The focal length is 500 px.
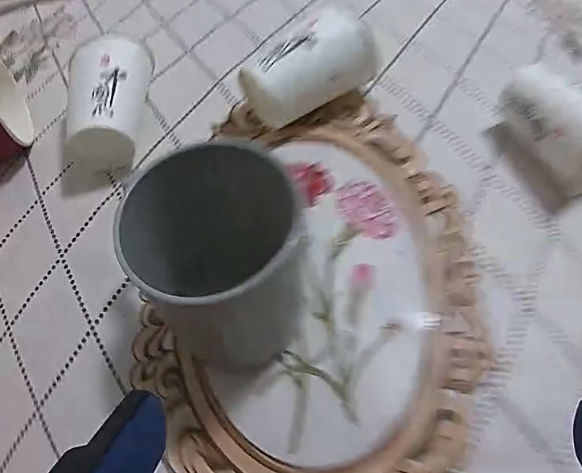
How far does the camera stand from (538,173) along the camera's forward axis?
0.34m

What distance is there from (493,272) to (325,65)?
183mm

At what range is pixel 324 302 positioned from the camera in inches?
11.50

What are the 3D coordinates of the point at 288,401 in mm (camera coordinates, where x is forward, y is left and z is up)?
(261, 3, -90)

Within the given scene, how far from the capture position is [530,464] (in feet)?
0.75

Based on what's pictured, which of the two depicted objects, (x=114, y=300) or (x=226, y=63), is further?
(x=226, y=63)

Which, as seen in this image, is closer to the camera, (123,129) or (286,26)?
(123,129)

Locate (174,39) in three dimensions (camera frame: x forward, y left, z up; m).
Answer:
(0.447, 0.118, 0.190)

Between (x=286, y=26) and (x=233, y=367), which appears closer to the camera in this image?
(x=233, y=367)

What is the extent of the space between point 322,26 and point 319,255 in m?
0.17

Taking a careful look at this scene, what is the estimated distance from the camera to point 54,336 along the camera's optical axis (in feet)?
0.95

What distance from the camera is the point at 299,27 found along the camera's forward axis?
1.129ft

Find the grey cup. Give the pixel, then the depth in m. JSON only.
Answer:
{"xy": [216, 251], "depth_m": 0.258}

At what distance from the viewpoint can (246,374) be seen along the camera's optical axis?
27.0cm

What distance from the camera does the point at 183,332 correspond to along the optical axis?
0.23 m

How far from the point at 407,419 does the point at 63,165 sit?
12.42 inches

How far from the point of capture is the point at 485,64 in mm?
409

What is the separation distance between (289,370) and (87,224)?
0.587ft
